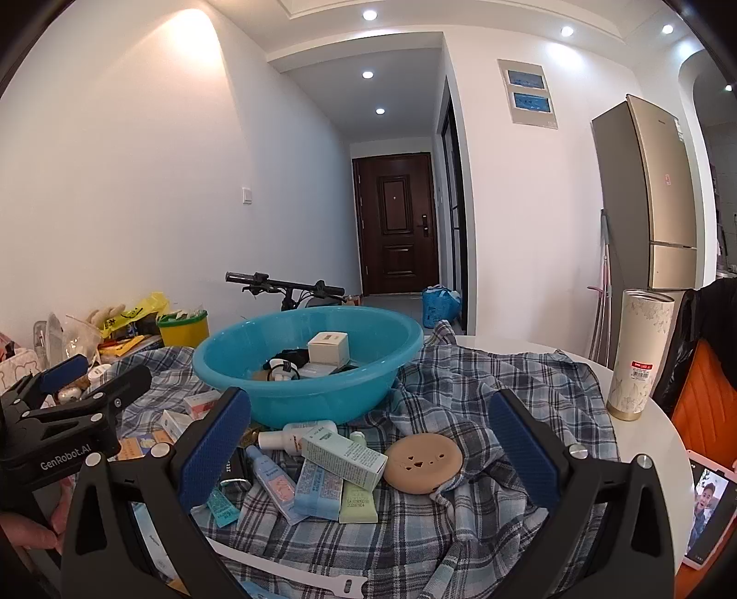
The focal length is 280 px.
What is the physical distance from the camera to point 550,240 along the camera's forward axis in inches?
55.56

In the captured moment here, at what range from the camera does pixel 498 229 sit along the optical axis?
1.464 m

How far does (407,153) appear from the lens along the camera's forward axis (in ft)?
12.498

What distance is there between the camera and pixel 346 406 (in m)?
0.311

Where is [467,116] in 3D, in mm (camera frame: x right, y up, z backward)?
(586, 1122, -1308)

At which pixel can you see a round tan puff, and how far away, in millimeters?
[424, 463], 239 millimeters

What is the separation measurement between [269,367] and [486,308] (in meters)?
1.434

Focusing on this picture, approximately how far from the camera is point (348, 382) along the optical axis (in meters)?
0.270

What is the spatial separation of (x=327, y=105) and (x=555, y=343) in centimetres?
307.9

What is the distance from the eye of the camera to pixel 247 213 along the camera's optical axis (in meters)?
1.441

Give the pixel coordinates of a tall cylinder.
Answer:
(637, 355)

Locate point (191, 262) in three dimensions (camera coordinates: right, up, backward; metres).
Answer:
(-0.747, 0.193, -1.033)

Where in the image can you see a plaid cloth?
[498, 377]

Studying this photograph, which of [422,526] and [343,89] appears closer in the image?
[422,526]

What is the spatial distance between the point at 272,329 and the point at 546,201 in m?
1.638

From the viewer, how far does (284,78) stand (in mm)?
1663

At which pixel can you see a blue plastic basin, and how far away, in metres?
(368,368), 0.286 metres

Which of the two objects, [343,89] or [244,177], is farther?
[343,89]

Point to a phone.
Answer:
[707,512]

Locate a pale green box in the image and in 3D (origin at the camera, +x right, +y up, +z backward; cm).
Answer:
(343, 453), at (-2.1, -12.9, -22.8)

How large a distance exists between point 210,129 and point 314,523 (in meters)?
1.522

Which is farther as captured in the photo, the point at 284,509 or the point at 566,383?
the point at 566,383

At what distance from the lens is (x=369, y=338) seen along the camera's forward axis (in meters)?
0.514
